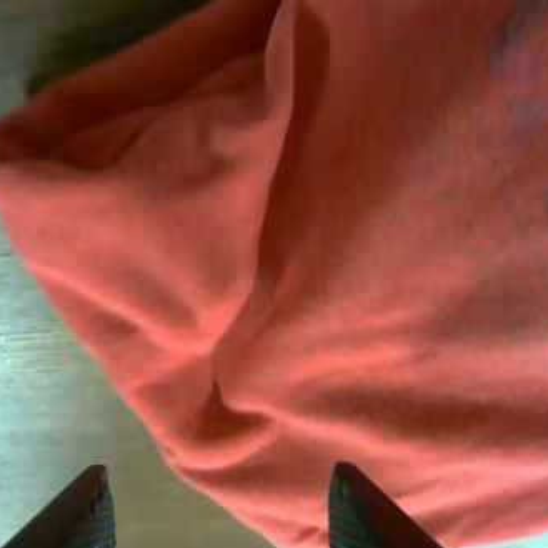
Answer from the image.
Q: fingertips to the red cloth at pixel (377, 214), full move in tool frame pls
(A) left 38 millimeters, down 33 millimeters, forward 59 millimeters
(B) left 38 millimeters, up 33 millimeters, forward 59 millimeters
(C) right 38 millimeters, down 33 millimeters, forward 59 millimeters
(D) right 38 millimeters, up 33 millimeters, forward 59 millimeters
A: D
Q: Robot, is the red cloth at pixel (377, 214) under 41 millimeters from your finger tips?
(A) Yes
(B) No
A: B
